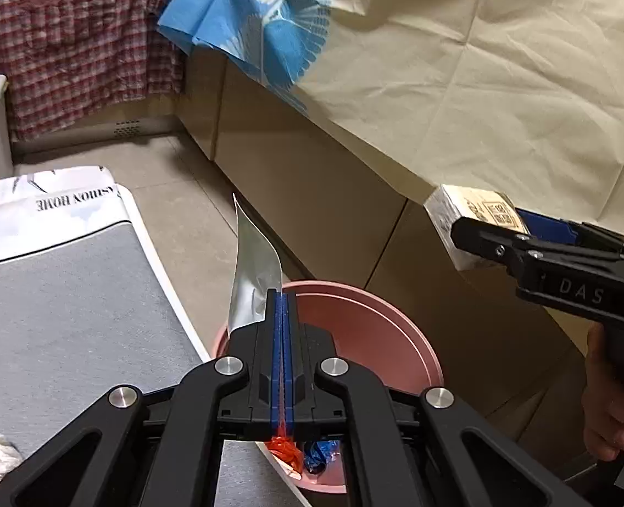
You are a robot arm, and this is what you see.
(1) What distance separates the grey table @ (62, 324) from the camera? Measure in meters. Return JSON.
Solution: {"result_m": 0.231}
(2) The spot at pixel (530, 166) or the plaid cloth @ (73, 22): which one is farther away from the camera? Return JSON.
Solution: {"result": "plaid cloth @ (73, 22)"}
(3) Tell me the depth offset from the spot at pixel (110, 272) to the spot at pixel (136, 85). Measure in meters. Return JSON.
Solution: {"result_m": 0.612}
(4) Quick one: the pink basin @ (391, 324) or the spot at pixel (568, 176), which is farther out from the camera? Return JSON.
Solution: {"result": "pink basin @ (391, 324)"}
(5) which one is more distant the spot at pixel (483, 38) or the spot at pixel (384, 111)
Return JSON.
Solution: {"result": "spot at pixel (384, 111)"}
(6) Can you tell how far the spot at pixel (195, 51) is from the camera? Measure in meters. Return JSON.
Solution: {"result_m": 0.844}
(7) How much is the distance from the plaid cloth @ (73, 22) to the pink basin @ (391, 324)? Measure in meters. Return JSON.
Solution: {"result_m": 1.121}
